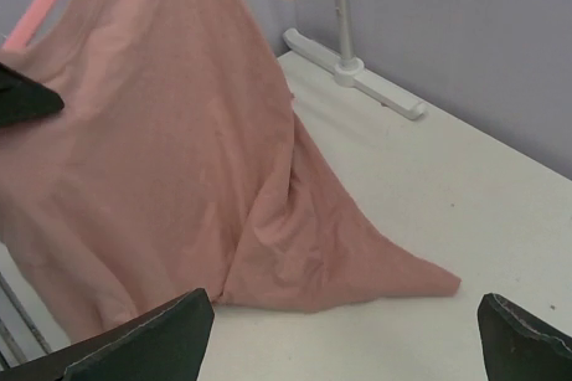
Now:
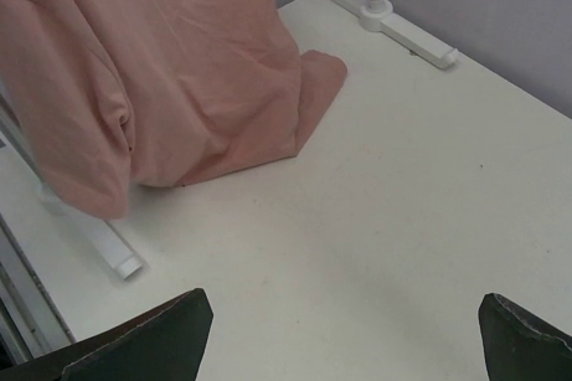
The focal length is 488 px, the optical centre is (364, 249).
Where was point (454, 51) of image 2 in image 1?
[422, 102]
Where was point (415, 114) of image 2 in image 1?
[389, 161]
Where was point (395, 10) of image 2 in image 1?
[366, 67]
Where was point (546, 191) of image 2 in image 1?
[513, 225]
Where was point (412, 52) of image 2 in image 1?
[384, 104]
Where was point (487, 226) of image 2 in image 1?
[460, 260]
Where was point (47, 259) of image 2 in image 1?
[47, 312]
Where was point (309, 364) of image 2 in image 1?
out of view
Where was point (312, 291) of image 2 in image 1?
[301, 328]
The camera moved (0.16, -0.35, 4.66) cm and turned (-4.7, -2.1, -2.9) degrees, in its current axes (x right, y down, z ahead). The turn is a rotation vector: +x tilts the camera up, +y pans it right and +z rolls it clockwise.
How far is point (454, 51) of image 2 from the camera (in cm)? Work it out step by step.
Same point in image 1: (422, 102)
Lens distortion: small
With the camera's turn undone = (422, 102) rotated by (4.7, 2.1, 2.9) degrees = (451, 60)
Shift in y = 60 - 51 = 9 px, too small to triangulate
Depth by eye: about 77.7 cm
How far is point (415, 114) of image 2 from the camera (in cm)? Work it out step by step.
Same point in image 1: (389, 161)
Lens distortion: small
With the camera's turn undone = (389, 161) rotated by (4.7, 2.1, 2.9) degrees = (413, 121)
Shift in y = 121 - 114 = 7 px, too small to triangulate
Depth by eye: about 72.7 cm
